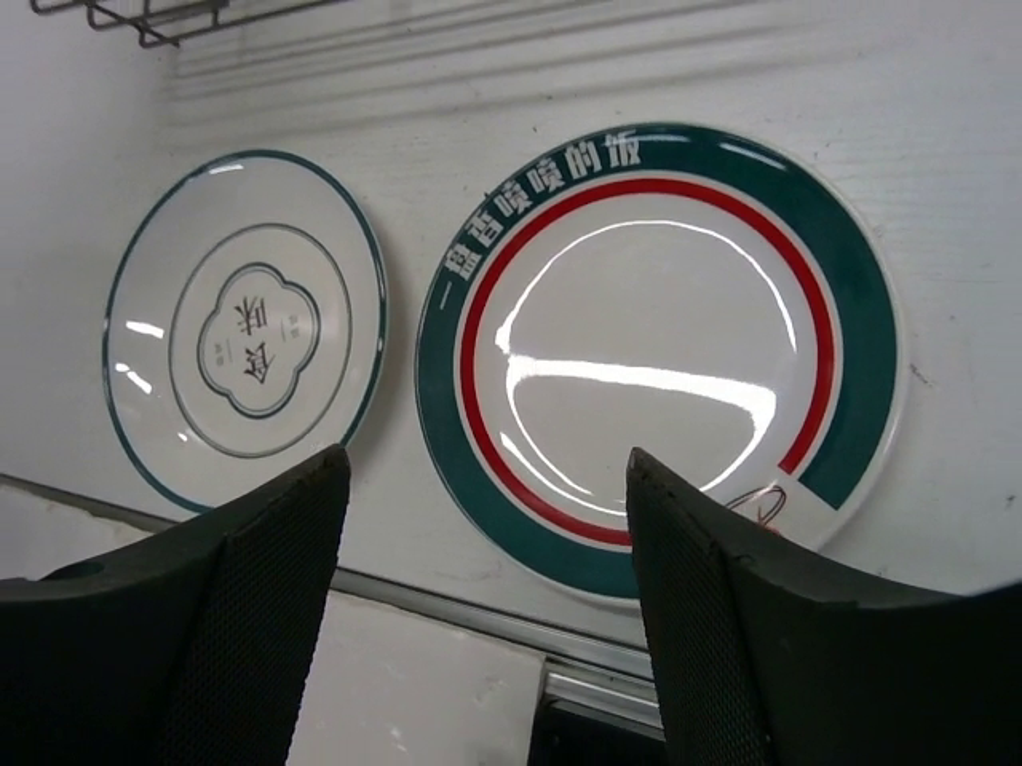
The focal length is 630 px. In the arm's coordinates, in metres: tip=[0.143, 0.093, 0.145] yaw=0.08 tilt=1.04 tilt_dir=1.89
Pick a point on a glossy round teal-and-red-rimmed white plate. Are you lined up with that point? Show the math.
Glossy round teal-and-red-rimmed white plate: pixel (665, 291)
Going straight down, the gripper lands at: (613, 460)
Gap right in the image ≈ 0.024 m
Gap up in the image ≈ 0.072 m
Image right, in the arm's axes = (cos(yaw), sin(yaw)) = (cos(0.08), sin(0.08)) = (0.997, 0.080)
Image up, in the arm's axes = (-sin(yaw), cos(yaw)) = (-0.080, 0.997)
Move = gap right * image right + gap up * image up = 0.024 * (0.997, 0.080) + 0.072 * (-0.080, 0.997) = (0.018, 0.074) m
New position = tip + move = (0.143, 0.093) + (0.018, 0.074) = (0.161, 0.167) m
Length of the move = sqrt(0.018^2 + 0.074^2) = 0.076 m
Lined up (within 0.02 m)? 0.076 >= 0.02, so no
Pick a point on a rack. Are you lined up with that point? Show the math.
Rack: pixel (165, 23)
Going straight down, the gripper lands at: (613, 460)
Gap right in the image ≈ -0.292 m
Gap up in the image ≈ 0.283 m
Image right, in the arm's axes = (cos(yaw), sin(yaw)) = (cos(0.08), sin(0.08)) = (0.997, 0.080)
Image up, in the arm's axes = (-sin(yaw), cos(yaw)) = (-0.080, 0.997)
Move = gap right * image right + gap up * image up = -0.292 * (0.997, 0.080) + 0.283 * (-0.080, 0.997) = (-0.314, 0.259) m
New position = tip + move = (0.143, 0.093) + (-0.314, 0.259) = (-0.171, 0.352) m
Length of the move = sqrt((-0.314)^2 + 0.259^2) = 0.407 m
Lined up (within 0.02 m)? 0.407 >= 0.02, so no
